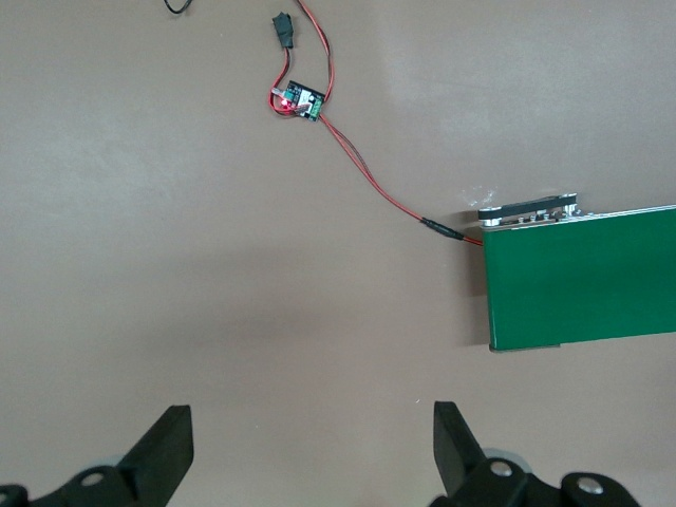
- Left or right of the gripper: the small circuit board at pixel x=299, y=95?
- Left.
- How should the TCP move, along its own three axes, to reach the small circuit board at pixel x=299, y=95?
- 4.3 cm to the left; 23.6 cm up; 37.3 cm forward.
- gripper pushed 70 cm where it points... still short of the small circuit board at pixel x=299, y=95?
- No.
